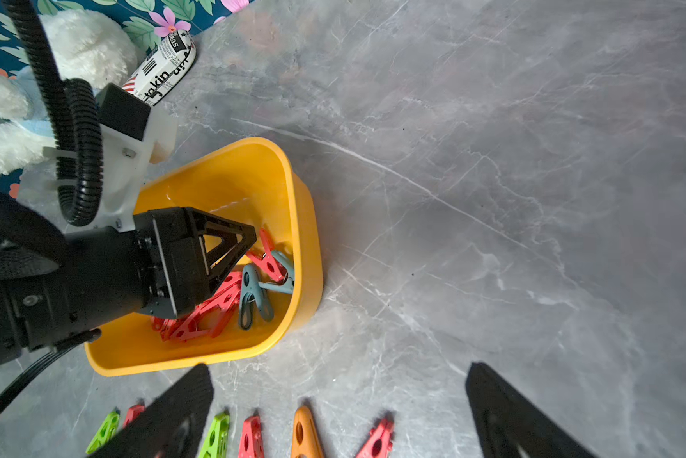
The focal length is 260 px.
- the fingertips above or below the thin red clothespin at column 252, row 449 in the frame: above
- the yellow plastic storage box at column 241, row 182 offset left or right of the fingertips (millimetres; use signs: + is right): -93
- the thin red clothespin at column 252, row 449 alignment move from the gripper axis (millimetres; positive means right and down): -68, 167
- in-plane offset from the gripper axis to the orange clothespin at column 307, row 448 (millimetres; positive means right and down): -19, 144
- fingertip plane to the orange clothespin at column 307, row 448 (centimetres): 4.8
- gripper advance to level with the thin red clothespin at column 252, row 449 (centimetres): 5.7
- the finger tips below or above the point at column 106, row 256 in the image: below
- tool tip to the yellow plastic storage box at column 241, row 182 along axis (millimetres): 195
